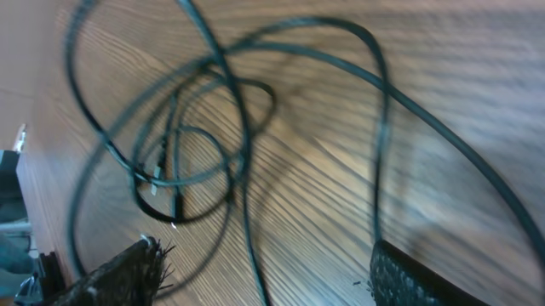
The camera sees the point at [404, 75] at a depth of 15 centimeters.
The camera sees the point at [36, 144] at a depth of 62 centimeters.
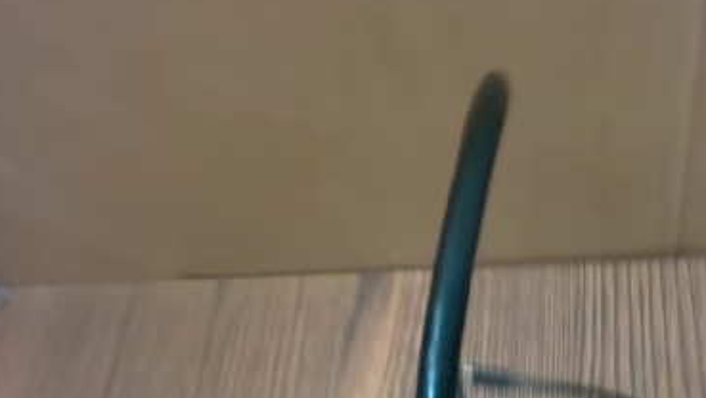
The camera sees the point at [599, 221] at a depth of 35 centimeters.
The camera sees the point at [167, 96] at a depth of 32 centimeters.
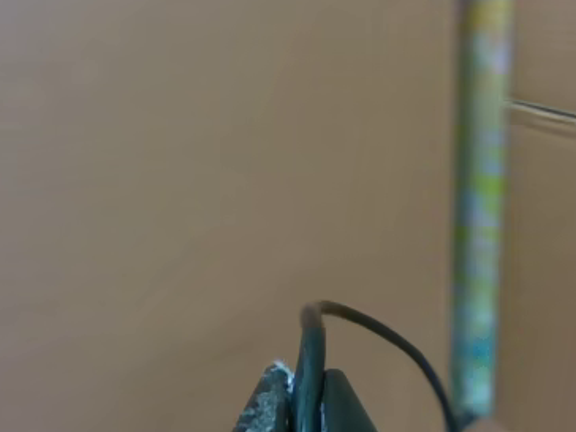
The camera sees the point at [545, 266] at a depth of 52 centimeters.
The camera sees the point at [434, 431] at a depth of 64 centimeters.
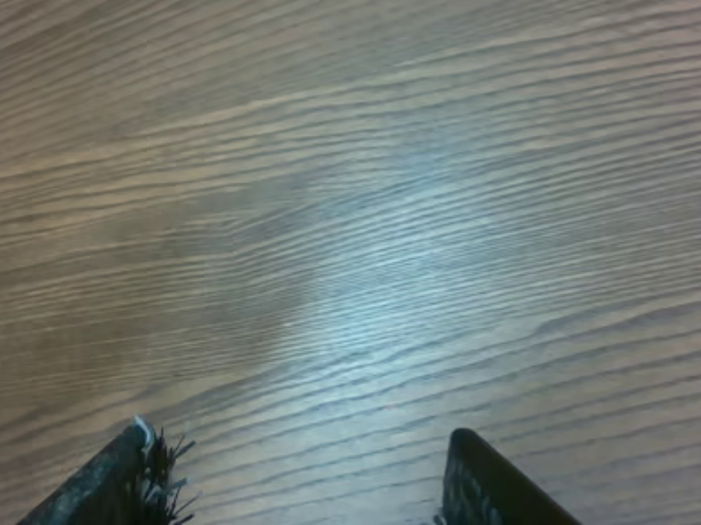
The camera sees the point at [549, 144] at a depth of 33 centimeters.
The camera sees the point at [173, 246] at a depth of 36 centimeters.
